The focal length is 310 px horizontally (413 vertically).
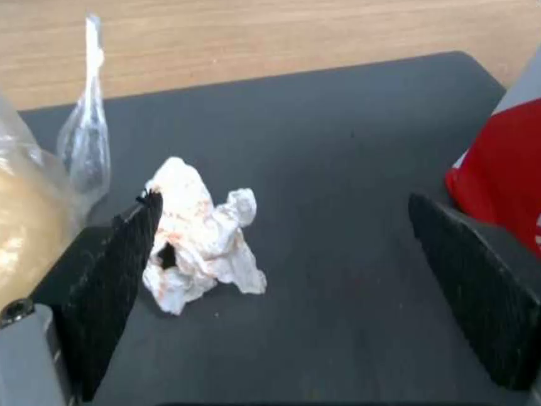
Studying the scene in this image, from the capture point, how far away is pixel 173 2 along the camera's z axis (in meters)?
0.301

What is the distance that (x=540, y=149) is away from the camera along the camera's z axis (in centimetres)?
14.8

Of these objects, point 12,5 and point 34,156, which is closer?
point 34,156

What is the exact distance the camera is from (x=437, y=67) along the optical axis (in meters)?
0.291

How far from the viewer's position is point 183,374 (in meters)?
0.133

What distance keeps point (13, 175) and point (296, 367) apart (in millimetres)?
130

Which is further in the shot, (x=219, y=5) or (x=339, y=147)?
(x=219, y=5)

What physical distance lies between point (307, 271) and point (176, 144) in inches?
4.09

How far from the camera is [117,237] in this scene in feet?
0.294

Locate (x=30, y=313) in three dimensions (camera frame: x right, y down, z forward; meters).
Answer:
(-0.052, 0.018, 0.065)

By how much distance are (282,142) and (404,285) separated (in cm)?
10.2

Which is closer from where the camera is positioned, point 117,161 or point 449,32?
point 117,161

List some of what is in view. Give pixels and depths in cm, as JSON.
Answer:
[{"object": "crumpled tissue wad", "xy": [200, 234], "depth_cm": 13.5}, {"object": "takeout bag", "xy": [516, 159], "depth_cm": 15.9}, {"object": "grey mat", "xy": [340, 146], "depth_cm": 21.9}]

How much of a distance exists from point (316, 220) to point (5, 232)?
144mm

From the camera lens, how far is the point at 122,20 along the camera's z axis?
273mm

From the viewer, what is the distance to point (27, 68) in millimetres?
224

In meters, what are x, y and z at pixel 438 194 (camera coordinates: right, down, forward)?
(0.111, -0.004, 0.205)

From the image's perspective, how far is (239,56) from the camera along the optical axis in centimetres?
26.2
